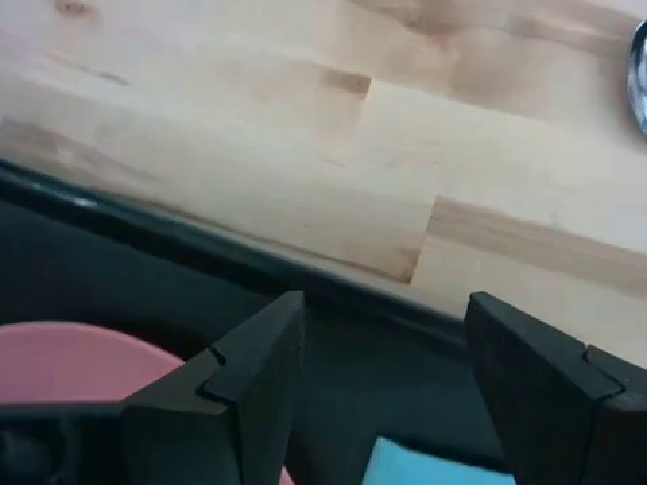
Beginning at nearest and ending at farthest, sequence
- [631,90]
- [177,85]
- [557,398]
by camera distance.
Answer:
[557,398] → [631,90] → [177,85]

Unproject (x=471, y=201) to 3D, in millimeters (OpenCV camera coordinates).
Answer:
(68, -19, 198)

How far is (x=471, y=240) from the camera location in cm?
19.8

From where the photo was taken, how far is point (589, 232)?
190 mm

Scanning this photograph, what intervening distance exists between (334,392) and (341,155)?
0.366 ft

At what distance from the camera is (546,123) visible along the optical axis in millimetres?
192

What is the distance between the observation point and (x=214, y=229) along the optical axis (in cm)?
21.8

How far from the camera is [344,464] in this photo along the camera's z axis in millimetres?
207

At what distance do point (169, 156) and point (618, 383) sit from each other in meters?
0.208

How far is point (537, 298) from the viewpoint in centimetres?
19.4

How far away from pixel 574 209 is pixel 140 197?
0.206m

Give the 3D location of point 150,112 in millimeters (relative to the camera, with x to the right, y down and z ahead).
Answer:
(-84, -64, 221)

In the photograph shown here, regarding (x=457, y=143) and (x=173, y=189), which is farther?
(x=173, y=189)

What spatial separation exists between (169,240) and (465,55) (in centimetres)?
16.4

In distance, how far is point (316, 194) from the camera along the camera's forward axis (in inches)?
8.24

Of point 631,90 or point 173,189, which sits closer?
point 631,90

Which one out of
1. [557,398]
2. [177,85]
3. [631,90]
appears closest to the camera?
[557,398]

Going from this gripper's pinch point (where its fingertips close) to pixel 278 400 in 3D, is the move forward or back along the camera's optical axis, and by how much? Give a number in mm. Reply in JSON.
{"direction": "back", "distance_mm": 29}

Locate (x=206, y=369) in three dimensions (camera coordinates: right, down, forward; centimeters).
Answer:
(-1.8, 1.9, 6.8)

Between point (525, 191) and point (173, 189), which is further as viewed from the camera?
point (173, 189)

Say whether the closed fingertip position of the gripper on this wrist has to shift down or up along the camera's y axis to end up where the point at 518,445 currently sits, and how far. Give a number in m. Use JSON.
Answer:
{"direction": "down", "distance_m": 0.020}

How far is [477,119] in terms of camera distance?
7.74 inches

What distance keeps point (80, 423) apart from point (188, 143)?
7.84 inches

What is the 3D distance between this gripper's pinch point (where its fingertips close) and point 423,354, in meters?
0.102

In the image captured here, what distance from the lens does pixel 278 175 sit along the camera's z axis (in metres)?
0.212

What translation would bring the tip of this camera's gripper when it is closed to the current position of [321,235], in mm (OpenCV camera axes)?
(-19, -22, 101)

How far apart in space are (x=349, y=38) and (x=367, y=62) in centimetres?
1.4
